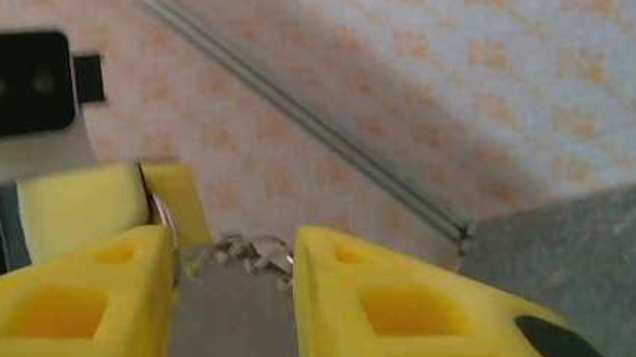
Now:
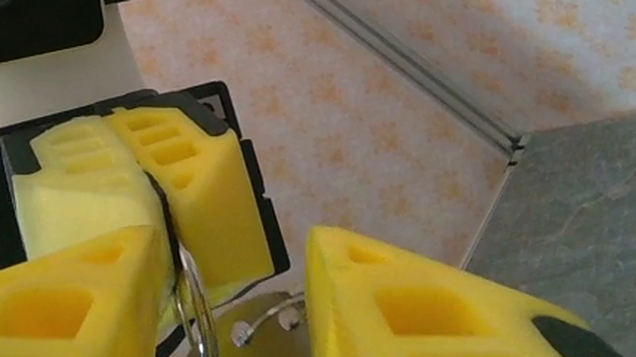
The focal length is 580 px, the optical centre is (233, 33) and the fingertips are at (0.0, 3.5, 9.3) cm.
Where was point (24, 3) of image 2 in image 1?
[14, 95]
